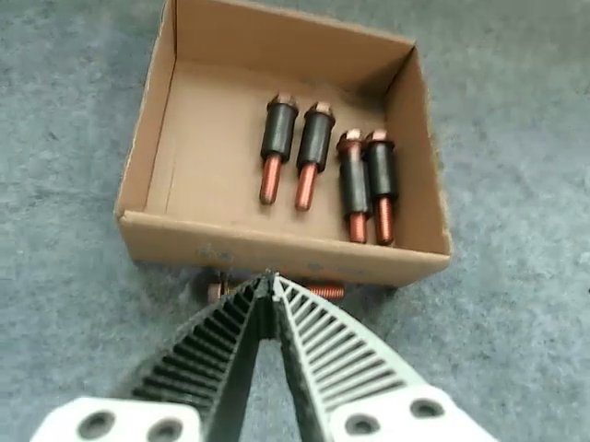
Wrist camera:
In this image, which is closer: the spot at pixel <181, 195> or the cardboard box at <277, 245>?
The cardboard box at <277, 245>.
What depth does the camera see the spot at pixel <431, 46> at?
About 33.9 cm.
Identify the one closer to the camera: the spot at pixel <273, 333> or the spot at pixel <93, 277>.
The spot at pixel <273, 333>.
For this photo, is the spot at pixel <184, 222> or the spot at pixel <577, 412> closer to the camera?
The spot at pixel <184, 222>.
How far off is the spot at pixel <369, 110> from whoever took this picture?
About 29.1 cm.
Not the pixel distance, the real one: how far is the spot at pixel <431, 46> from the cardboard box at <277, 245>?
About 24.9 cm.
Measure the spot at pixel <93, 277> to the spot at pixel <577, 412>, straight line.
About 27.1 cm.
